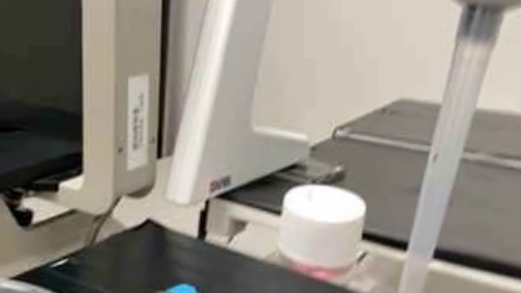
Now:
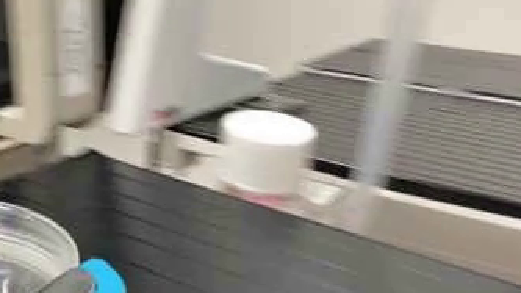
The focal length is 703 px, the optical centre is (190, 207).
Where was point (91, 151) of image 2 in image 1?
[148, 220]
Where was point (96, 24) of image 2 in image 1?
[153, 101]
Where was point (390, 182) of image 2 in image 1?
[434, 253]
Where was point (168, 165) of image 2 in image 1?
[218, 232]
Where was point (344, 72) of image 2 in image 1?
[379, 136]
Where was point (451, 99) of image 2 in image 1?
[488, 167]
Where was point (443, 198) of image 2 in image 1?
[488, 269]
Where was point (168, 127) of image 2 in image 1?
[218, 196]
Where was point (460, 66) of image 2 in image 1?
[489, 130]
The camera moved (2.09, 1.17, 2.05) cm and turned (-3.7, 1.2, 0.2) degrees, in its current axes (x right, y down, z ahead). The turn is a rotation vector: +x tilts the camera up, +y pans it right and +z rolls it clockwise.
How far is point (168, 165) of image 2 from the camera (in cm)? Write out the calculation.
Match in image 1: (218, 232)
Lens distortion: small
Corrected for the turn = (218, 232) rotated by (3.7, -1.2, -0.2) degrees = (203, 187)
Disparity in x = 203 - 168 = 35 px
Pixels from centre = 203 - 190 = 13 px
Depth = (focal length · move right - pixels from centre · move ahead) / disparity = (703 · 2.09 - 13 · 2.05) / 35 = (1469.27 - 26.65) / 35 = 1442.62 / 35 = 41.2 cm
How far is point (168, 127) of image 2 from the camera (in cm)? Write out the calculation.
Match in image 1: (218, 196)
Lens distortion: small
Corrected for the turn = (218, 196) rotated by (3.7, -1.2, -0.2) degrees = (203, 150)
Disparity in x = 203 - 168 = 35 px
Pixels from centre = 203 - 190 = 13 px
Depth = (focal length · move right - pixels from centre · move ahead) / disparity = (703 · 2.09 - 13 · 2.05) / 35 = (1469.27 - 26.65) / 35 = 1442.62 / 35 = 41.2 cm
